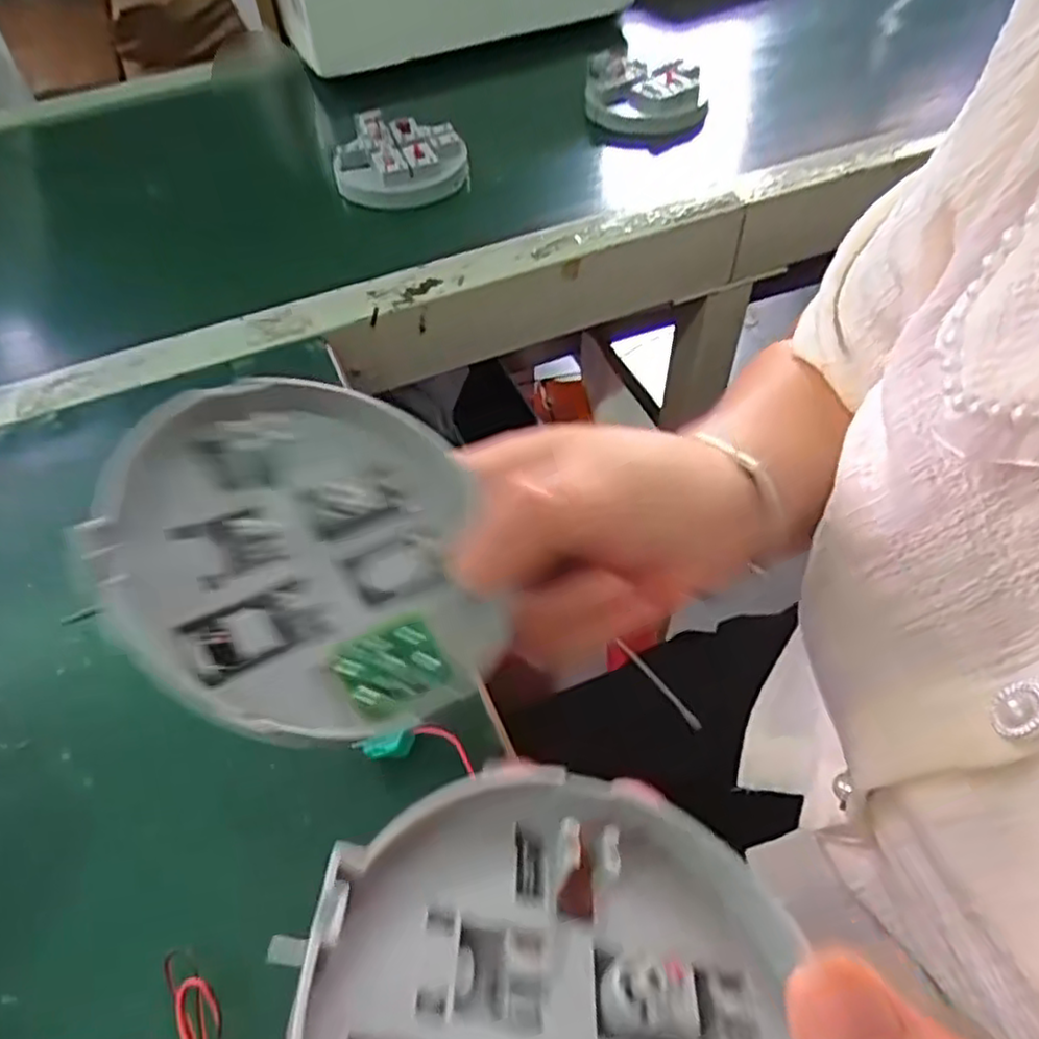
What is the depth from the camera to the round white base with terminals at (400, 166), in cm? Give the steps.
Edge pixels: (332, 162), (469, 162)
Actual size across the line of sight ≈ 10.7 cm
Size in pixels = 469 - 332 = 137 px
Focal length ≈ 730 px
Depth = focal length * actual size / size in pixels = 730 * 10.7 / 137 = 57.0 cm
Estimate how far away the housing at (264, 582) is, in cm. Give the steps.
Edge pixels: (92, 604), (504, 604)
Actual size across the line of sight ≈ 10.9 cm
Size in pixels = 504 - 92 = 412 px
Depth = focal length * actual size / size in pixels = 730 * 10.9 / 412 = 19.3 cm
